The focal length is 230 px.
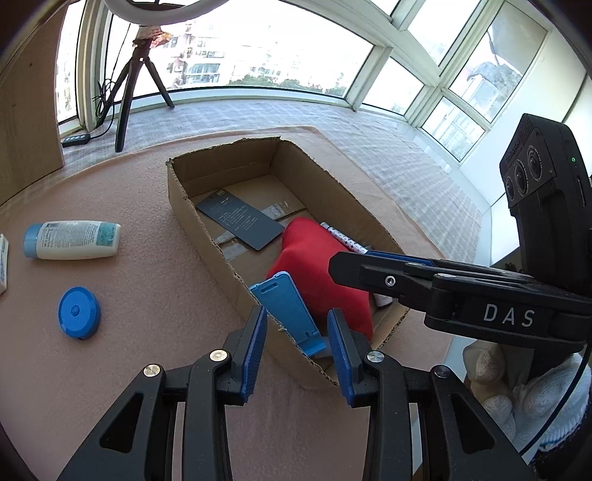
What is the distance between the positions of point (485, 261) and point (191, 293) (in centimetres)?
72.0

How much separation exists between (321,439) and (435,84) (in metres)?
1.65

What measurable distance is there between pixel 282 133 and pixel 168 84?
314 millimetres

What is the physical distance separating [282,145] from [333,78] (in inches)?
24.58

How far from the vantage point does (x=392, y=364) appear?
7.1cm

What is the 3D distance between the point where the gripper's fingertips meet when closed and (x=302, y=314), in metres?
0.05

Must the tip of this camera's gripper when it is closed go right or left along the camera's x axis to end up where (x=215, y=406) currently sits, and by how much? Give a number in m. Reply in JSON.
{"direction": "left", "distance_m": 0.025}

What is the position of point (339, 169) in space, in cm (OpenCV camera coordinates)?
(8.3, -16.0, 41.9)

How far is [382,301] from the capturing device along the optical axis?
244 millimetres

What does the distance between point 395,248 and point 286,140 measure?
199 millimetres

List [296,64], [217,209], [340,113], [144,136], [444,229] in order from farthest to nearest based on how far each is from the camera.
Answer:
[340,113] → [296,64] → [444,229] → [144,136] → [217,209]

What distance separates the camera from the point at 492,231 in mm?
710

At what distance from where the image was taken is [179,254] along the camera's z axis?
0.700 ft

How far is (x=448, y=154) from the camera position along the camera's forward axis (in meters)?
1.14

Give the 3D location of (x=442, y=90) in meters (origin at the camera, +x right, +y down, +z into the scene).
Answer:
(0.925, -1.028, 0.952)

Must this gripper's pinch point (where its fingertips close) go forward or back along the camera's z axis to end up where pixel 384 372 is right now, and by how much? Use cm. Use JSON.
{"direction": "back", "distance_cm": 6.4}

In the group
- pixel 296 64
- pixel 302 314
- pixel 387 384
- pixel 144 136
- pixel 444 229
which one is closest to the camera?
pixel 387 384

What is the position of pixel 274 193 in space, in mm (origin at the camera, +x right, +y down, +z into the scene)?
(-31, -80, 303)

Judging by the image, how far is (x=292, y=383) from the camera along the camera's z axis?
0.596ft

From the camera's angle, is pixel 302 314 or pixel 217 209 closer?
pixel 302 314

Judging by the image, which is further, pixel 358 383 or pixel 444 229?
pixel 444 229

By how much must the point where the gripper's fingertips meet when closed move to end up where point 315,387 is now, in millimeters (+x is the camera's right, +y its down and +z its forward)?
(15, 76, 31)

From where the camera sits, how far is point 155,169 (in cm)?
26.3

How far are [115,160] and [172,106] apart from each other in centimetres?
22.0

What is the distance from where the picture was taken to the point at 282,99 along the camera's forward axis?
1.889 ft

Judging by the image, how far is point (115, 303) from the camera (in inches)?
6.28

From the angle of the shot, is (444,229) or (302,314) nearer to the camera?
(302,314)
